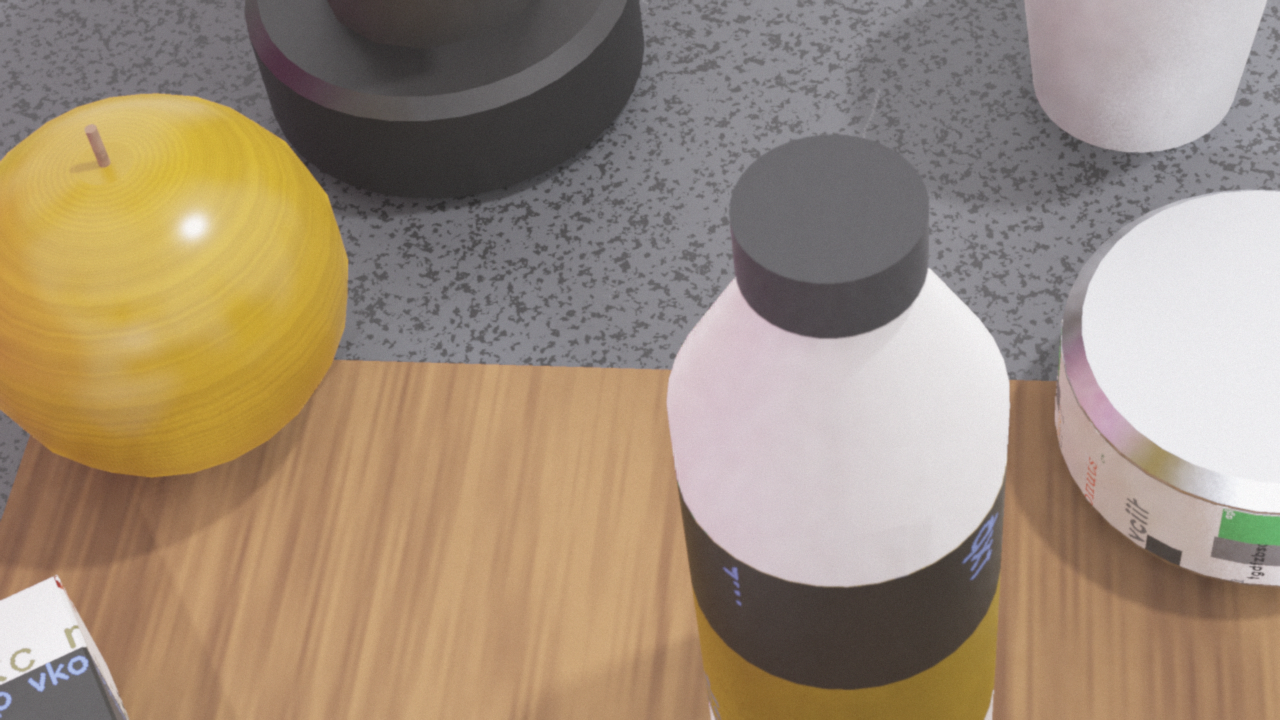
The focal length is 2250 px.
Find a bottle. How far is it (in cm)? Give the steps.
Location: (841, 454)
Endpoints: (670, 427), (1007, 427)
Span in the image = 1007 - 670 = 337 px
Actual span ~ 5.5 cm
Distance = focal length * actual span / span in the image = 2250 * 5.5 / 337 = 36.7 cm
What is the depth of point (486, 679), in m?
0.467
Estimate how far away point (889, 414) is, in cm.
34.8
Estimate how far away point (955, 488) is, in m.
0.357
